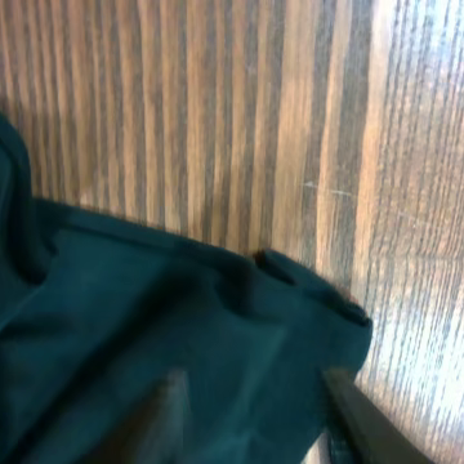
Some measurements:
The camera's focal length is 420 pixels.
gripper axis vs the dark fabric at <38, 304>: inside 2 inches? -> No
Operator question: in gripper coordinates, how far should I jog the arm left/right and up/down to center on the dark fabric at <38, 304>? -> 3.6 inches left and 1.0 inches down
